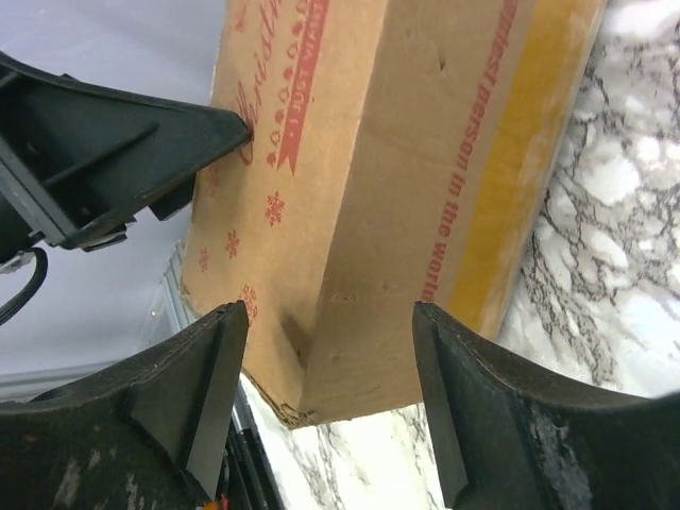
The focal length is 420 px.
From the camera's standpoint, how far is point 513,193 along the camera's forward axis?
7.38 inches

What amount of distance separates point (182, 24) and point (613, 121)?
1.213ft

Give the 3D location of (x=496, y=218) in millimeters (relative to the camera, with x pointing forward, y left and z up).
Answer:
(186, -69, 18)

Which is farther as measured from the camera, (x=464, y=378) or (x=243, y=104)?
(x=243, y=104)

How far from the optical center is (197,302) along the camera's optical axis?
0.227 meters

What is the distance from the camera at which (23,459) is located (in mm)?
52

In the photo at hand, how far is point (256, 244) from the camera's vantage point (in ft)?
0.583

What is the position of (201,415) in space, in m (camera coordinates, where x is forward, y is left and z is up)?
(0.103, 0.035, -0.039)

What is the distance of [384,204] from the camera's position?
0.148 m

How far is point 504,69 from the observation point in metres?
0.160

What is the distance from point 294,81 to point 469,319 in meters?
0.131

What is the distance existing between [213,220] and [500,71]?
14.8 centimetres

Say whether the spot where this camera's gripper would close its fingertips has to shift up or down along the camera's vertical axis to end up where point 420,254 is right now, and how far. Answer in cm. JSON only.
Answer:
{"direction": "up", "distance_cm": 2.1}

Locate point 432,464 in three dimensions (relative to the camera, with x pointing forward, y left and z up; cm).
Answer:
(25.4, -5.5, -12.7)

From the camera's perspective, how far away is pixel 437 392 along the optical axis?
110mm

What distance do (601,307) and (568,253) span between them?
2.9 centimetres

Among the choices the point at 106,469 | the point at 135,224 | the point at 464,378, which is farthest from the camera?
the point at 135,224

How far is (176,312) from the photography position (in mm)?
571

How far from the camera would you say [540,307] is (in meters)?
0.211

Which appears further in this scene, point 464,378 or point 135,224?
point 135,224

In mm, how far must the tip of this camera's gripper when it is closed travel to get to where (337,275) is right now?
14

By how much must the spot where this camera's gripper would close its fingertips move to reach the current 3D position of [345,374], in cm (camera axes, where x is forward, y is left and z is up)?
(1.4, -0.7, -2.6)

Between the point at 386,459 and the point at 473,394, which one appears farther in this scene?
the point at 386,459

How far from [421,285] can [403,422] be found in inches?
5.52

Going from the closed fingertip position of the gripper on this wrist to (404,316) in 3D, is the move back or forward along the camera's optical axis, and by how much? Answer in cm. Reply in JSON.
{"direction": "forward", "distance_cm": 2.3}

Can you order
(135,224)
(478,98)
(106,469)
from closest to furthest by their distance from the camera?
(106,469) < (478,98) < (135,224)

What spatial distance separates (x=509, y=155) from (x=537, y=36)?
47 mm
